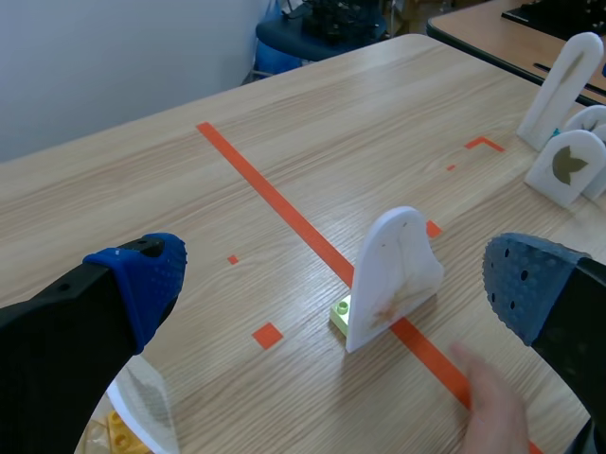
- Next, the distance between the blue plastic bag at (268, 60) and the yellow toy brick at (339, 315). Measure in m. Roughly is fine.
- Roughly 1.83 metres
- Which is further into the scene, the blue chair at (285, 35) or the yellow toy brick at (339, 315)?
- The blue chair
